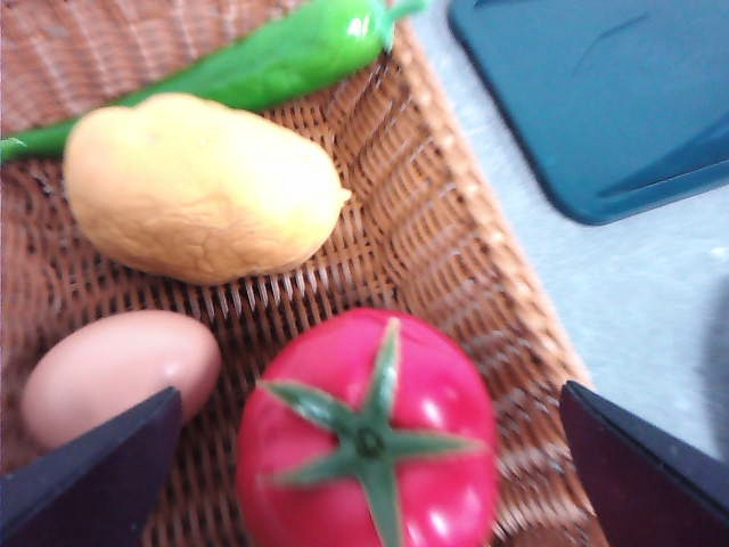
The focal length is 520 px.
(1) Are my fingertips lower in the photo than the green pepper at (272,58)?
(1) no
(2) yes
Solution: (2) yes
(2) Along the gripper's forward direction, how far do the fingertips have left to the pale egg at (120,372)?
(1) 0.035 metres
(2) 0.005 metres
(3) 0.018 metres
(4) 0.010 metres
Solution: (1) 0.035 metres
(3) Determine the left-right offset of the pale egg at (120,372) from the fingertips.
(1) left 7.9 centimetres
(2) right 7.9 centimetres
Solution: (1) left 7.9 centimetres
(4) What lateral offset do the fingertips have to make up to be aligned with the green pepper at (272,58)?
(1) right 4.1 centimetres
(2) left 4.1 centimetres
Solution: (2) left 4.1 centimetres
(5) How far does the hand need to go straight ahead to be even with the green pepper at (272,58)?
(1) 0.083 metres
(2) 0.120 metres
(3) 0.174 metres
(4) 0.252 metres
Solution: (2) 0.120 metres
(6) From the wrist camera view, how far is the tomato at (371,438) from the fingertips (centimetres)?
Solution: 1.6 centimetres
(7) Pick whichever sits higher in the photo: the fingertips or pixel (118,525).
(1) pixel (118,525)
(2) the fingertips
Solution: (2) the fingertips
